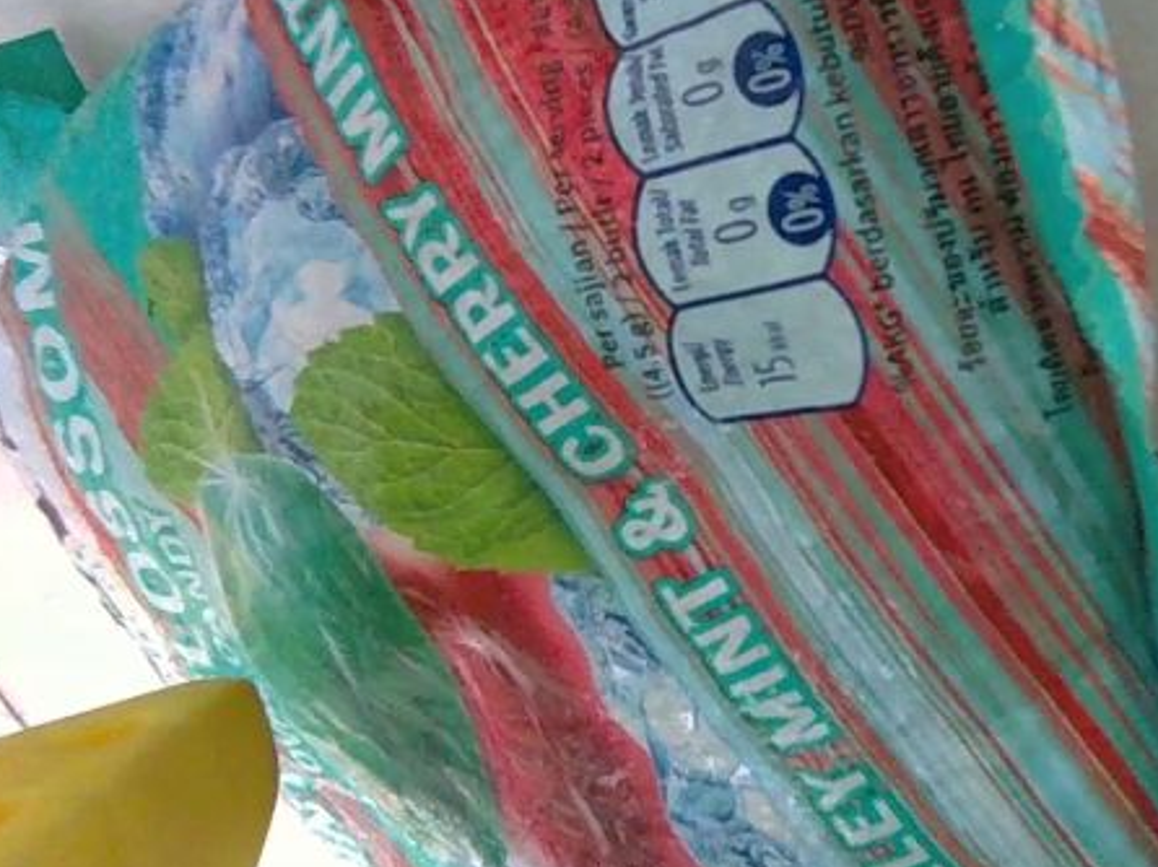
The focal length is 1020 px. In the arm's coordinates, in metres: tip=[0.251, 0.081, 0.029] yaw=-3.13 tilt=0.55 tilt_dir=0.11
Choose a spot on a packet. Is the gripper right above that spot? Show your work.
Packet: pixel (564, 341)
Going straight down, the gripper lands at: (733, 730)
Offset right in the image ≈ -0.007 m
Offset up in the image ≈ 0.043 m
Image right, in the arm's axes = (cos(yaw), sin(yaw)) = (cos(-3.13), sin(-3.13)) = (-1.000, -0.012)
Image up, in the arm's axes = (-sin(yaw), cos(yaw)) = (0.012, -1.000)
Move = offset right × image right + offset up × image up = -0.007 × (-1.000, -0.012) + 0.043 × (0.012, -1.000) = (0.008, -0.043) m
Goal = tip + move = (0.251, 0.081) + (0.008, -0.043) = (0.259, 0.038) m
Length of the move = √(0.008² + (-0.043)²) = 0.044 m
Lined up (within 0.02 m)? 0.044 ≥ 0.02, so no
